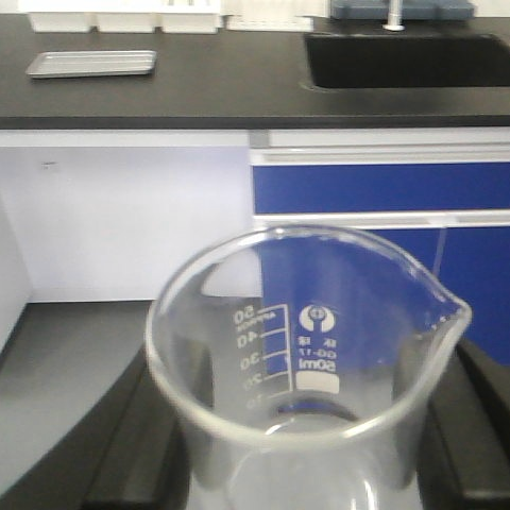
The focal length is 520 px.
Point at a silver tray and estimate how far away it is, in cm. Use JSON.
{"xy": [53, 64], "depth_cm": 108.9}
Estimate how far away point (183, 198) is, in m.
1.391
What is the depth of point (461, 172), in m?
1.006
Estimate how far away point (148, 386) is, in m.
0.093
